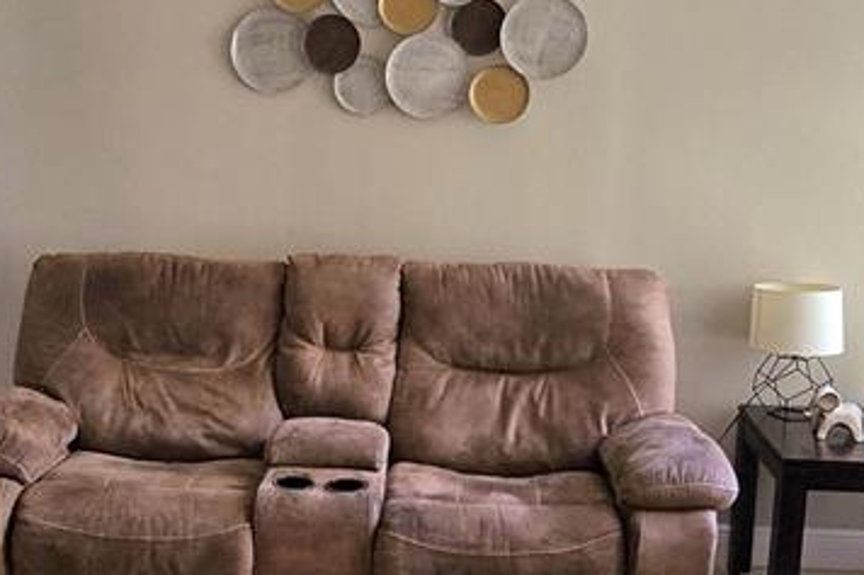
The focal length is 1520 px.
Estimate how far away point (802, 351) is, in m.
4.352
